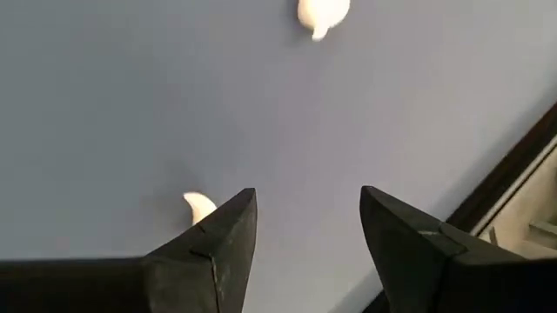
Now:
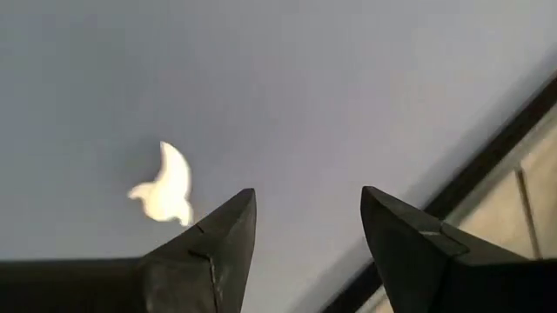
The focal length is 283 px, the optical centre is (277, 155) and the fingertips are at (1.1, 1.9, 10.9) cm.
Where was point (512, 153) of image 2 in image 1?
[495, 207]
